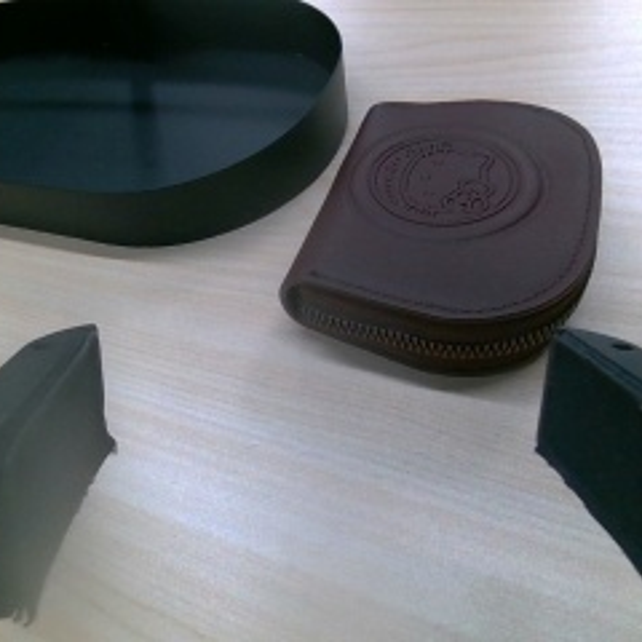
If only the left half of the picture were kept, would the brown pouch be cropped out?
Yes.
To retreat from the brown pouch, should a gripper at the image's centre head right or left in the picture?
Left.
